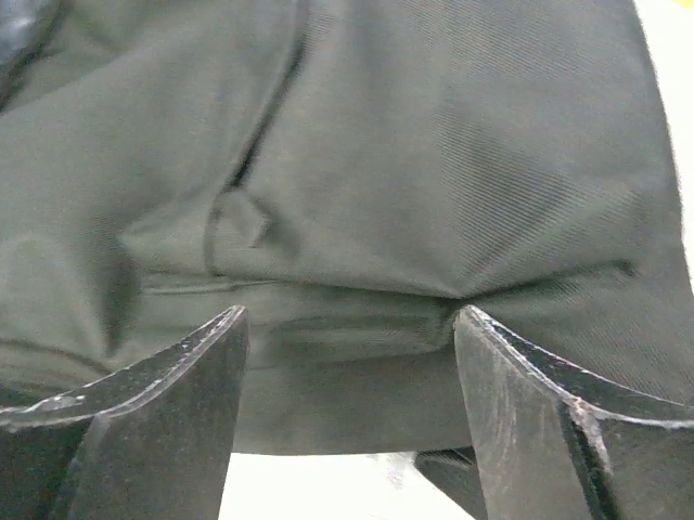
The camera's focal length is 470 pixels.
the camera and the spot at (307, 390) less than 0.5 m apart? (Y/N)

Y

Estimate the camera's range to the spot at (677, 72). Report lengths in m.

Roughly 0.369 m.

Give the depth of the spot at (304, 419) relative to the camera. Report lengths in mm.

Roughly 198 mm.

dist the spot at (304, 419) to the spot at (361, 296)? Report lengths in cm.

approx 5.9 cm

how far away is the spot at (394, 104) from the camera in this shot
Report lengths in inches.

Maybe 7.7 in.

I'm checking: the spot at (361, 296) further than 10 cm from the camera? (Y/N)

Y

